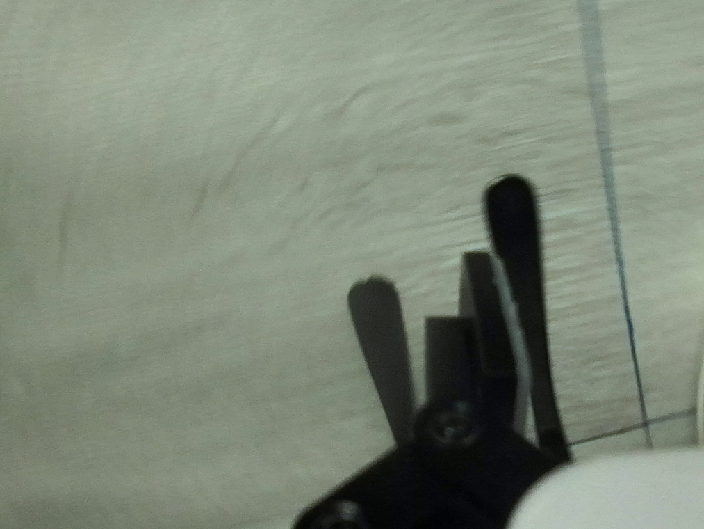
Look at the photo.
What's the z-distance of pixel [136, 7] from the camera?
about 0.271 m

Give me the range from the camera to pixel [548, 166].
about 0.287 m

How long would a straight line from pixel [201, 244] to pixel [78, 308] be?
about 0.056 m

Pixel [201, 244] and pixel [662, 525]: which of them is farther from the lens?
pixel [201, 244]

